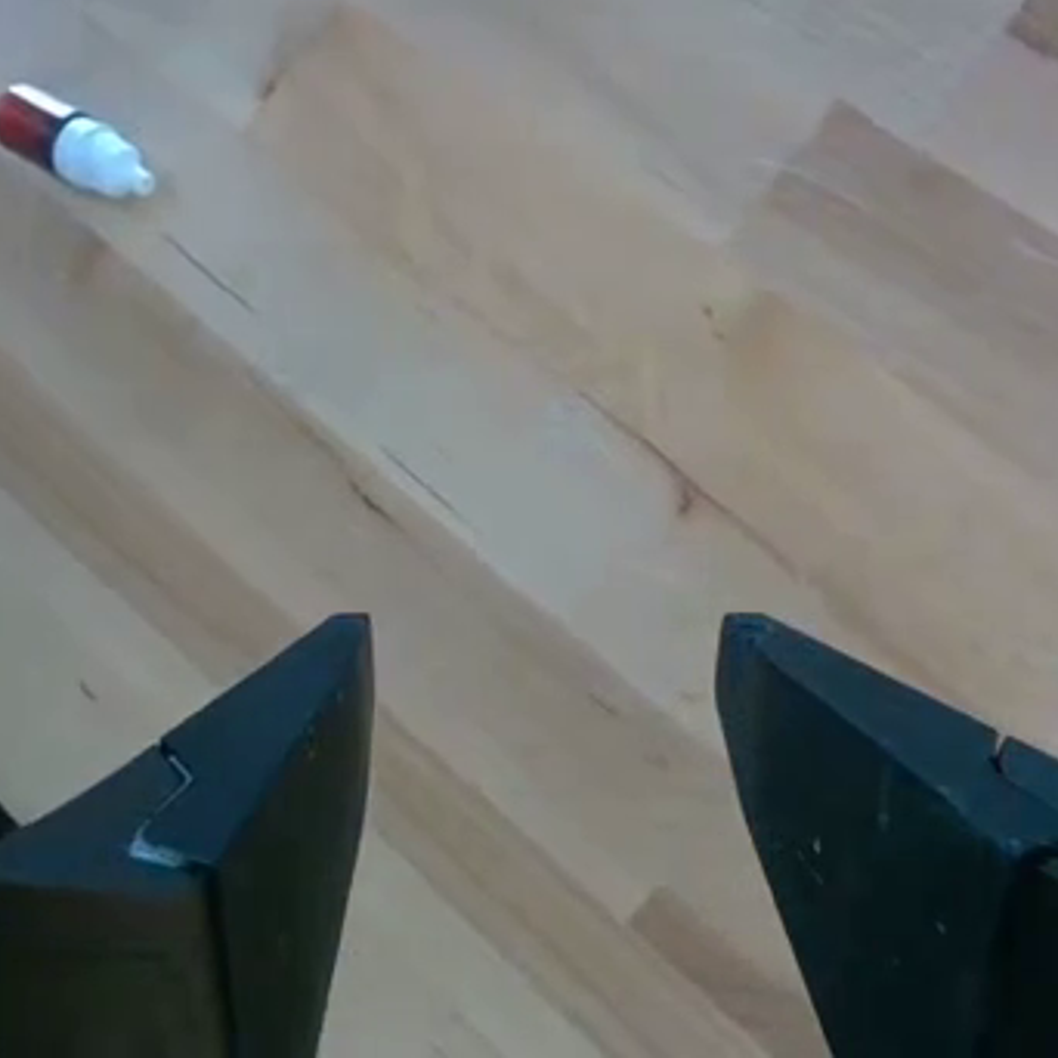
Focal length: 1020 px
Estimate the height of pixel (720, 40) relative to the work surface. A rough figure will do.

It's 0mm up.

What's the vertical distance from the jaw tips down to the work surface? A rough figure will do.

I'd estimate 130mm.

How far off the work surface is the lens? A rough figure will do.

It's 238mm up.

